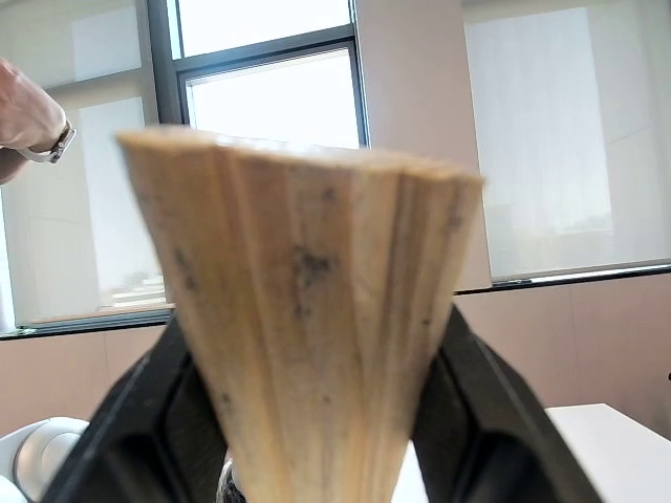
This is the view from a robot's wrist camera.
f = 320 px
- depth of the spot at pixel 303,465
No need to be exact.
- about 0.07 m
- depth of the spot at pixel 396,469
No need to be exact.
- about 0.08 m
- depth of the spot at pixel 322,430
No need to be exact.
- about 0.07 m
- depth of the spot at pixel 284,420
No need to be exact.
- about 0.07 m
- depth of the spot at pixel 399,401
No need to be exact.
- about 0.07 m
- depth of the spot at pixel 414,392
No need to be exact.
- about 0.07 m
